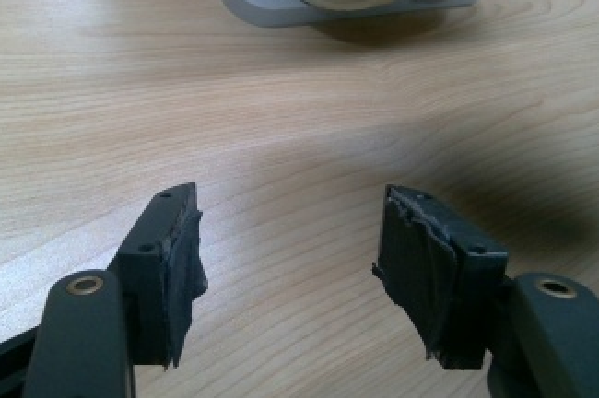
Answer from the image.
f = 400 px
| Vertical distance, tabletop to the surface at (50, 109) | 0.0 centimetres. |
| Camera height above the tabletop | 15.3 centimetres. |
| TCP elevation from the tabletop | 6.0 centimetres. |
